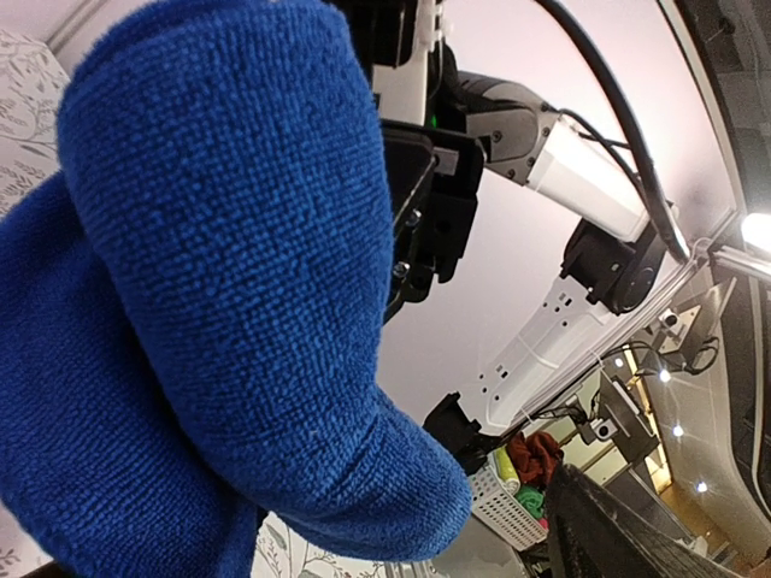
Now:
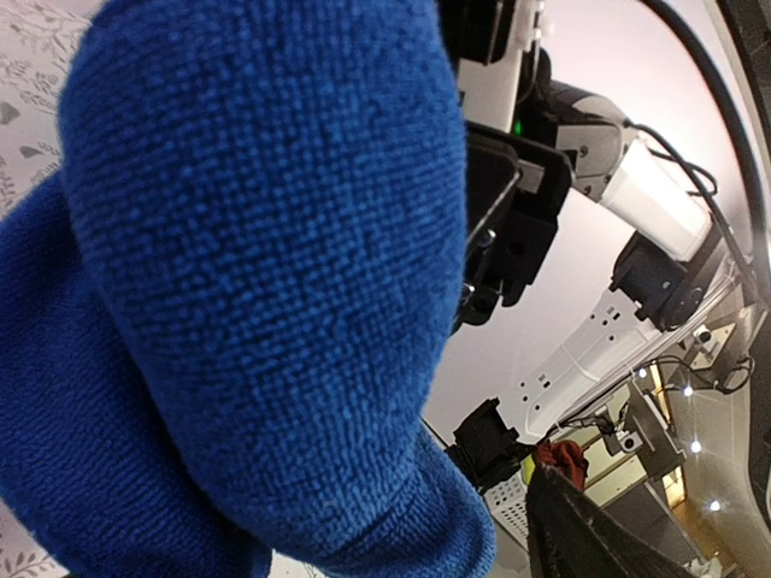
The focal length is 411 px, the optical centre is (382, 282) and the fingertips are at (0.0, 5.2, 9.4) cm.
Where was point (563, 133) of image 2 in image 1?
[473, 120]
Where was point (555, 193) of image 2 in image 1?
[472, 173]
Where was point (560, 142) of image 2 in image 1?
[472, 129]
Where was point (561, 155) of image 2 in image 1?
[473, 139]
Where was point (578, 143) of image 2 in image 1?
[491, 129]
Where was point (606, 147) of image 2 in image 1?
[522, 130]
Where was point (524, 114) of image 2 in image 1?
[437, 109]
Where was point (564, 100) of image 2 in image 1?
[474, 91]
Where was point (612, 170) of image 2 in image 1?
[533, 152]
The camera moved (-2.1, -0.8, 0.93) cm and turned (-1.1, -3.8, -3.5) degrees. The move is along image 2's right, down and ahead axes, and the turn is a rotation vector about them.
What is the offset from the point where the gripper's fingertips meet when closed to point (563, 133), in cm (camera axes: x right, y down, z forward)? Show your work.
Match in image 1: (473, 120)
Lens distortion: too large to triangulate
Estimated depth ~ 18.9 cm
Right of the camera ~ 9.4 cm
Down from the camera ~ -7.8 cm
From the fingertips = (right, down, depth) - fingertips = (9.4, -7.8, 18.9) - (0.0, 5.2, 9.4) = (9.4, -13.0, 9.5) cm
Would closing now pinch that exact spot? no
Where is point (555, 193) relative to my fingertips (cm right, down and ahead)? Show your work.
Match in image 1: (472, 173)
Lens distortion: too large to triangulate
Estimated depth ~ 12.5 cm
Right of the camera ~ 5.7 cm
Down from the camera ~ -3.0 cm
From the fingertips = (right, down, depth) - fingertips = (5.7, -3.0, 12.5) - (0.0, 5.2, 9.4) = (5.7, -8.2, 3.1) cm
Would closing now pinch that exact spot? no
